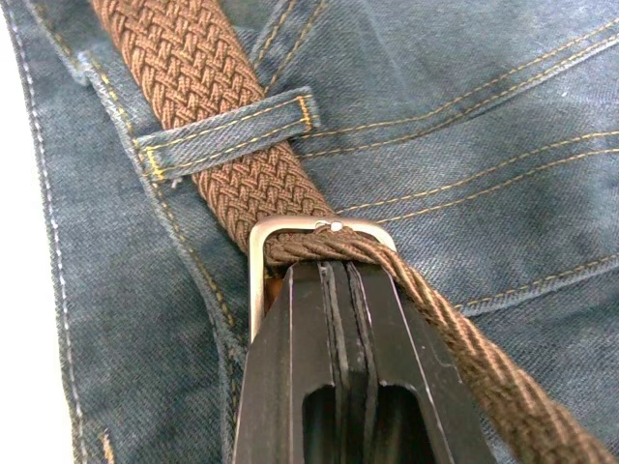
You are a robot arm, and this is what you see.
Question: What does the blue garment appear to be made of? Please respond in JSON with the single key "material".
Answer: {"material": "denim"}

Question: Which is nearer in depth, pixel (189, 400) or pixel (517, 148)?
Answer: Pixel (189, 400)

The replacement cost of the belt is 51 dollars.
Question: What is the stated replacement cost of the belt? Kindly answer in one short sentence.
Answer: The stated replacement cost of the belt is 51 dollars.

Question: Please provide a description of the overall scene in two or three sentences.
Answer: A brown braided belt runs through a loop on a blue denim garment and passes through a light-coloured metal buckle. Black gripper fingers extend from the bottom of the view and meet the belt at the buckle. The denim has yellowish stitching, and a plain white area is visible at the left edge.

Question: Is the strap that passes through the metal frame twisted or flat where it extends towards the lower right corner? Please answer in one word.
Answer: Twisted

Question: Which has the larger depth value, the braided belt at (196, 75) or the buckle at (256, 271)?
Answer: The braided belt

